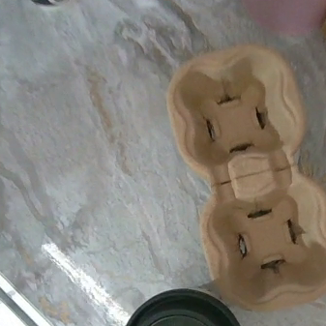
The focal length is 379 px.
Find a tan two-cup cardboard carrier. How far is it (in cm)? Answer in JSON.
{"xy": [253, 200], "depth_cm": 30.5}
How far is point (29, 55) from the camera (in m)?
0.399
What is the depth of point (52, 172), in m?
0.391
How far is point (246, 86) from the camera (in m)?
0.335
